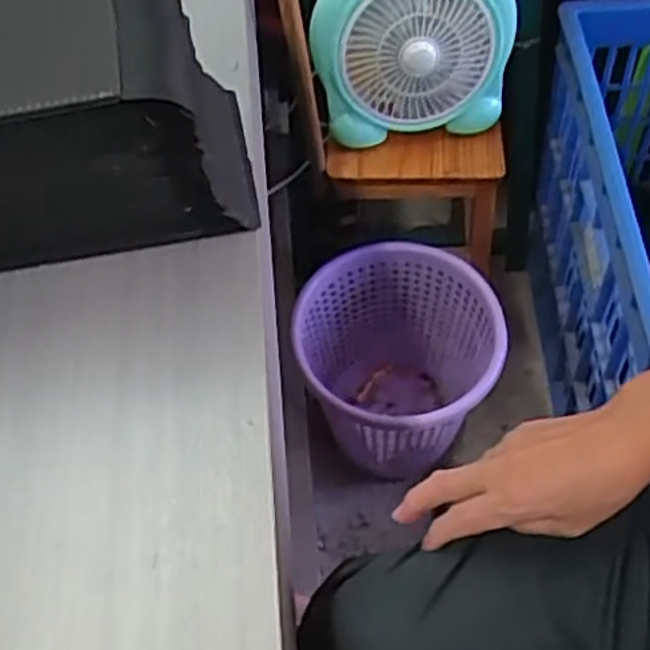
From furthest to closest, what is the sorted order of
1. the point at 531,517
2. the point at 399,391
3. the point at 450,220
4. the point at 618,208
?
1. the point at 450,220
2. the point at 399,391
3. the point at 618,208
4. the point at 531,517

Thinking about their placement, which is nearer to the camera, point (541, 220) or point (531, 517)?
point (531, 517)

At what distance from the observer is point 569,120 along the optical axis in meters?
1.189

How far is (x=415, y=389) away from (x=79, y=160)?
0.906 meters

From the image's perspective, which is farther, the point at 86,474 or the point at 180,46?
the point at 180,46

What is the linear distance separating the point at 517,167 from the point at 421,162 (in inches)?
13.69

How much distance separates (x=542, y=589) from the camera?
524 mm

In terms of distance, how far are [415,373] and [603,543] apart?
2.744 ft

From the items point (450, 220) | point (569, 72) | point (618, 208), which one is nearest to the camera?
point (618, 208)

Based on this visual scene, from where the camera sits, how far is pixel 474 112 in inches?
42.31

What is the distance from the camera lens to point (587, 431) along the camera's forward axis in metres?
0.512

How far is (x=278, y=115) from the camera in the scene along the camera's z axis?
1509mm

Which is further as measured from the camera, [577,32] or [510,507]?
[577,32]

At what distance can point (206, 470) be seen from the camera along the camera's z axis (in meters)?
0.514

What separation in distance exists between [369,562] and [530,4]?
0.810 meters

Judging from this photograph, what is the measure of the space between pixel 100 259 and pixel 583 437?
348 millimetres

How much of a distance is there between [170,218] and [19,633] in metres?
0.270

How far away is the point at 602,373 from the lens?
3.475 feet

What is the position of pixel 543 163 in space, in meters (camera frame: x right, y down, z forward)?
(0.350, -0.258, 1.366)

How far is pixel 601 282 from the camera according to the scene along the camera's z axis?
3.491 feet

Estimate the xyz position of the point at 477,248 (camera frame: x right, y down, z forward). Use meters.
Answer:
(0.211, -0.105, 1.188)

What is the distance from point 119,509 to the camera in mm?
499

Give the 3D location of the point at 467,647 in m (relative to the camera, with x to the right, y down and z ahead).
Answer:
(0.087, 0.197, 0.524)
